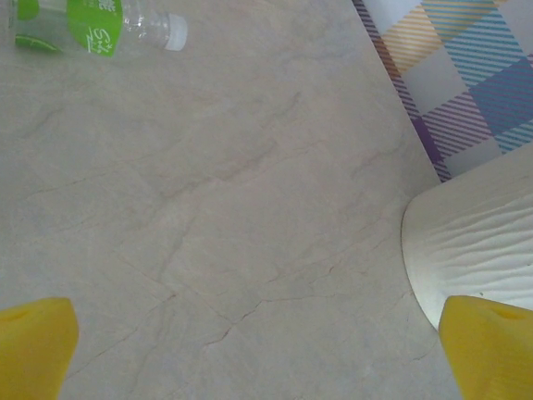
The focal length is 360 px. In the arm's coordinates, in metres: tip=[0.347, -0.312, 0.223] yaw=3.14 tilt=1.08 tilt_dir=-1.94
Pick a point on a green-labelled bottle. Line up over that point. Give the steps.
Green-labelled bottle: at (93, 25)
Spot straight below the gripper: (89, 356)
Error right in the picture ≈ -0.054 m
Error up in the picture ≈ 0.228 m
Picture right, in the arm's axes = (cos(yaw), sin(yaw)) = (cos(3.14), sin(3.14)) = (-1.000, 0.002)
Picture up, in the arm's axes = (-sin(yaw), cos(yaw)) = (-0.002, -1.000)
Move = error right × picture right + error up × picture up = -0.054 × (-1.000, 0.002) + 0.228 × (-0.002, -1.000) = (0.054, -0.228) m
New position = tip + move = (0.347, -0.312) + (0.054, -0.228) = (0.401, -0.540) m
Distance to move = √(0.054² + (-0.228)²) = 0.234 m
Already lined up (within 0.02 m)? 0.234 ≥ 0.02, so no
